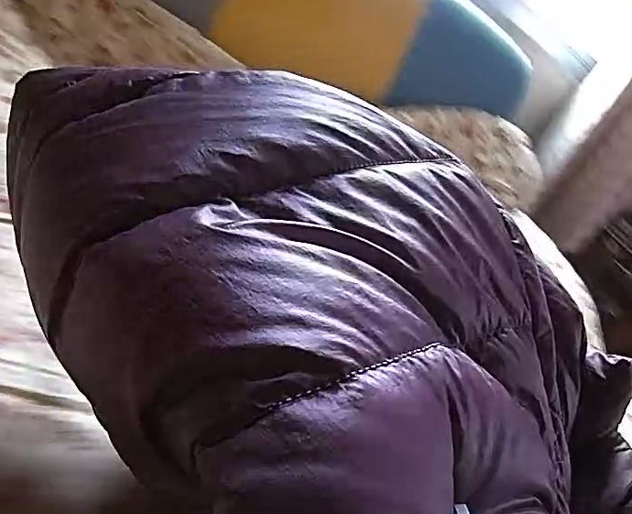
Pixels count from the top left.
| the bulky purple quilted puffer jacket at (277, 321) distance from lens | 10 centimeters |
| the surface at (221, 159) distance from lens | 13 centimeters |
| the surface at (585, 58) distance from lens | 159 centimeters |
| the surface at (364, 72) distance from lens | 111 centimeters |
